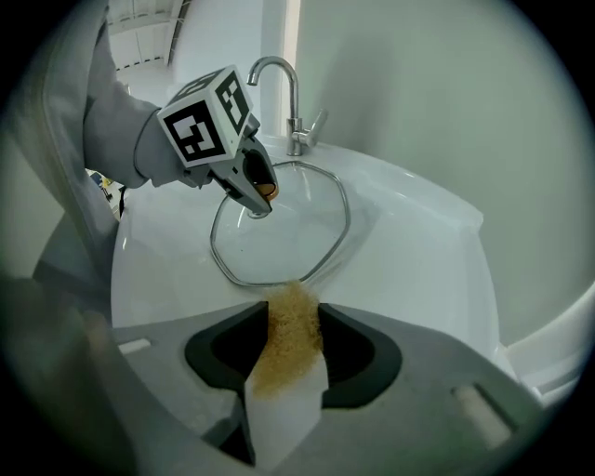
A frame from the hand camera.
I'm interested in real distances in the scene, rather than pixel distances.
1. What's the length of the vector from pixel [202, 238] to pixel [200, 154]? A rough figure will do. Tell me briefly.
Best guess: 276 mm.
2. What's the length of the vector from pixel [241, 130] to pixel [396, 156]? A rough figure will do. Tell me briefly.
Best guess: 456 mm.
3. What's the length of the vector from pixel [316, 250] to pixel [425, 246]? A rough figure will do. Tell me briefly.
Best guess: 203 mm.
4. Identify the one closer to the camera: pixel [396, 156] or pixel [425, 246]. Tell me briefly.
Pixel [425, 246] is nearer the lens.
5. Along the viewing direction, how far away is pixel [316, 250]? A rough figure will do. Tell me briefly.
Its depth is about 295 mm.
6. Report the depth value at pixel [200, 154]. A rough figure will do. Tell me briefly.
About 109 mm.
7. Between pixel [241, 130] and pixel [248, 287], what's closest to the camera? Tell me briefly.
Pixel [241, 130] is in front.
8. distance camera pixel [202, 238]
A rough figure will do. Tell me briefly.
Pixel [202, 238] sits about 325 mm away.
